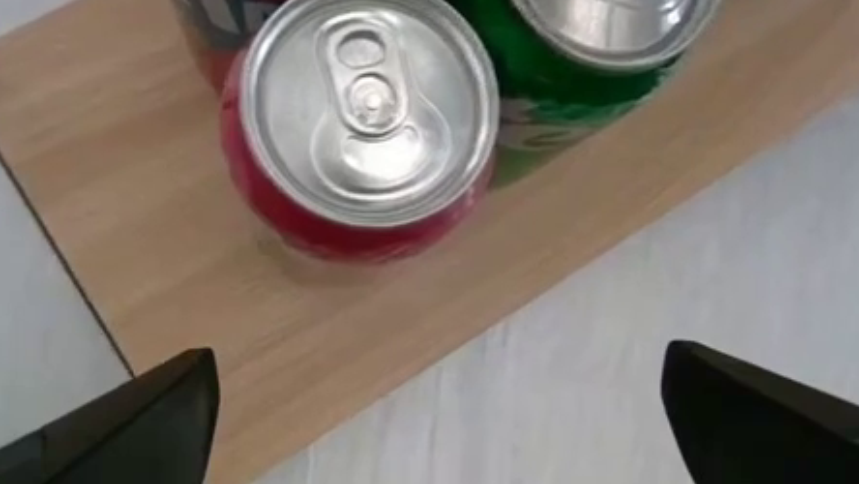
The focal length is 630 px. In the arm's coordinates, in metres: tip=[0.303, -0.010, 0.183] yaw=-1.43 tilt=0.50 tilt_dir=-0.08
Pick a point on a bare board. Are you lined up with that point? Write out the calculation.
Bare board: pixel (401, 347)
Going straight down, the gripper lands at: (363, 372)
Gap right in the image: about 0.016 m
Gap up in the image: about 0.010 m
Image right, in the arm's axes = (cos(yaw), sin(yaw)) = (cos(-1.43), sin(-1.43)) = (0.140, -0.990)
Image up, in the arm's axes = (-sin(yaw), cos(yaw)) = (0.990, 0.140)
Move = gap right * image right + gap up * image up = 0.016 * (0.140, -0.990) + 0.010 * (0.990, 0.140) = (0.012, -0.014) m
Target = tip + move = (0.303, -0.010) + (0.012, -0.014) = (0.315, -0.024) m
Length of the move = sqrt(0.012^2 + (-0.014)^2) = 0.018 m
Lined up (within 0.02 m)? 0.018 < 0.02, so yes
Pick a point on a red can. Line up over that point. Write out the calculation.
Red can: pixel (366, 105)
Going straight down, the gripper lands at: (363, 372)
Gap right in the image: about -0.011 m
Gap up in the image: about 0.058 m
Image right, in the arm's axes = (cos(yaw), sin(yaw)) = (cos(-1.43), sin(-1.43)) = (0.140, -0.990)
Image up, in the arm's axes = (-sin(yaw), cos(yaw)) = (0.990, 0.140)
Move = gap right * image right + gap up * image up = -0.011 * (0.140, -0.990) + 0.058 * (0.990, 0.140) = (0.056, 0.019) m
Target = tip + move = (0.303, -0.010) + (0.056, 0.019) = (0.359, 0.009) m
Length of the move = sqrt(0.056^2 + 0.019^2) = 0.059 m
Lined up already (within 0.02 m)? 0.059 >= 0.02, so no
